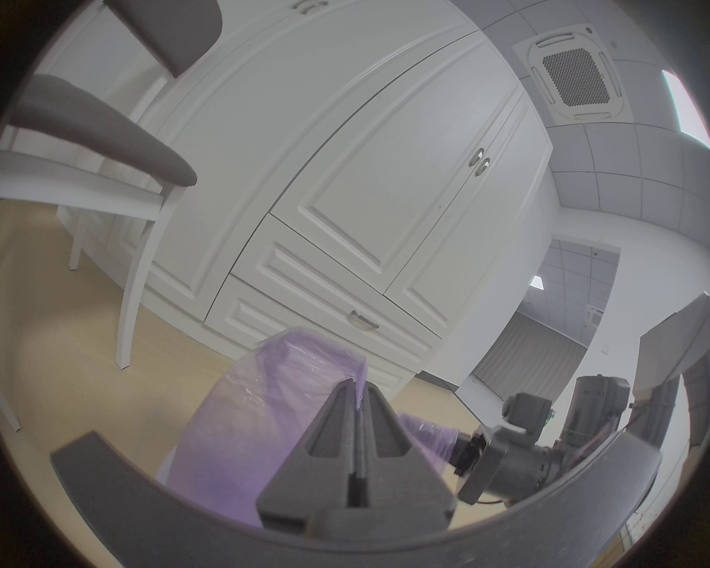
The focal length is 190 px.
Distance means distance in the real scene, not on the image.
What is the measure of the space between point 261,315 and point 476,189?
82.5cm

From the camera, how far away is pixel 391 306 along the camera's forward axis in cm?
60.8

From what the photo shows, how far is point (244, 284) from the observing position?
45.9 cm

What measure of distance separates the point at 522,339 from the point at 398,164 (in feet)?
22.75

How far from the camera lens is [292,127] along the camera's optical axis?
14.65 inches

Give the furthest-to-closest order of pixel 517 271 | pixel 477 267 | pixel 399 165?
pixel 517 271
pixel 477 267
pixel 399 165

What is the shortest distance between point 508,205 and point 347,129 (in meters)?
0.72

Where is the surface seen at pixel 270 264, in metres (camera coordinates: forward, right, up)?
(0.462, -0.215, 0.053)

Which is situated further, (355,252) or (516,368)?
(516,368)

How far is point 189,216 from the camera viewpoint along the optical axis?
0.36m

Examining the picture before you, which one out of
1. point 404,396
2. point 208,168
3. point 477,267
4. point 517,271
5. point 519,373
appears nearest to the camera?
point 208,168

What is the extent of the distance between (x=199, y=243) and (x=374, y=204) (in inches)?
18.43

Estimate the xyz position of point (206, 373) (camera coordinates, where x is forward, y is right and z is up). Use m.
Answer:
(0.408, -0.401, -0.239)

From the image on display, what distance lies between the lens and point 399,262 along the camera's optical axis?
0.57 meters

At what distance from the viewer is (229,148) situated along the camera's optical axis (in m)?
0.34

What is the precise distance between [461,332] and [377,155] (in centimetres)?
173.0

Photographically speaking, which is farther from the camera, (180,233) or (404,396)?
(404,396)

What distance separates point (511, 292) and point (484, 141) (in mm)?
1882

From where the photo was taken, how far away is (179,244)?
37.6 cm

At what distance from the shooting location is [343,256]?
0.52 meters

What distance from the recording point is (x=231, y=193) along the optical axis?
0.38 meters

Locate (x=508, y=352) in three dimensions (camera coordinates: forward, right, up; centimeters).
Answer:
(481.6, 482.4, -210.5)

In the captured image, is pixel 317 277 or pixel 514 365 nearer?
pixel 317 277
